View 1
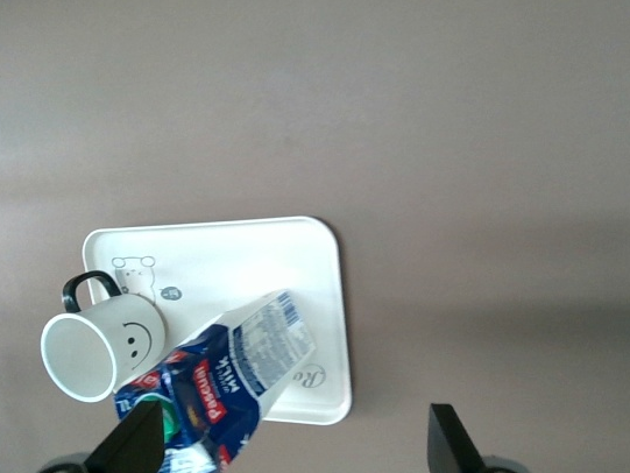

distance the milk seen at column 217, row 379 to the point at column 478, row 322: 23.4 cm
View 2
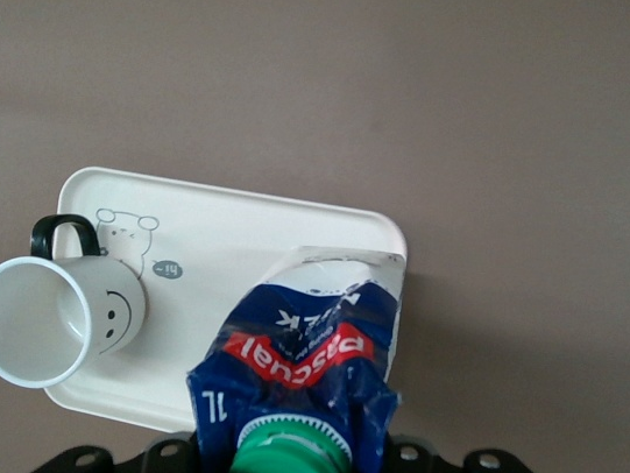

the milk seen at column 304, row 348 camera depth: 13.0 cm
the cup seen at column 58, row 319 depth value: 39.4 cm
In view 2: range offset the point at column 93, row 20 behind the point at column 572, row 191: 5.6 cm
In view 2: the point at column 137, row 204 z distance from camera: 40.1 cm
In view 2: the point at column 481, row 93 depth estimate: 35.8 cm
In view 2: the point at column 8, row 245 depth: 42.4 cm
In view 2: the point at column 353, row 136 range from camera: 37.4 cm
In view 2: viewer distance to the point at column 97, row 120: 40.8 cm
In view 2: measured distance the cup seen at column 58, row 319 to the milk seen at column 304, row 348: 34.6 cm
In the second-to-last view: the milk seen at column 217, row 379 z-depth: 33.4 cm
